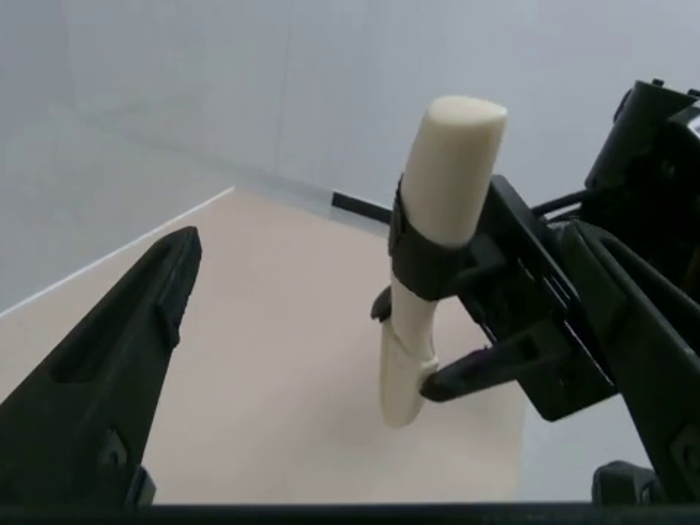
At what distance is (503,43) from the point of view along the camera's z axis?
1352 mm

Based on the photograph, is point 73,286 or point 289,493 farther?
point 73,286

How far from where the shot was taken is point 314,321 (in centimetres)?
64.7

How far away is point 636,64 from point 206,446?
149.2cm

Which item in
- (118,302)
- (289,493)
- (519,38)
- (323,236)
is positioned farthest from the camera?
(519,38)

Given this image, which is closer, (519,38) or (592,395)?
(592,395)

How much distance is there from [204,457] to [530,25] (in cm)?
139.5

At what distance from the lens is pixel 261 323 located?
620mm

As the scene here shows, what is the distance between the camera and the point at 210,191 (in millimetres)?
866

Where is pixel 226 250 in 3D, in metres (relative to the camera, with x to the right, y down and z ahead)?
(-0.199, -0.019, 0.752)

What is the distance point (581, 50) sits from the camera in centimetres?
134.1

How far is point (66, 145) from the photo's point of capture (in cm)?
54.0

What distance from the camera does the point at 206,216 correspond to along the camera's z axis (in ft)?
2.71

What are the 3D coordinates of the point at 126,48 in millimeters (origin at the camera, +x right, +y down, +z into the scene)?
(-276, -263, 577)

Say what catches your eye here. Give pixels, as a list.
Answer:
- banded handle (452, 139)

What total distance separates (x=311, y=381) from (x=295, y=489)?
14.1 centimetres

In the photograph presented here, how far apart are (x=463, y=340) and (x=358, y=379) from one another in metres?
0.18

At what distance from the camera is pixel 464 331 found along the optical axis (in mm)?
679
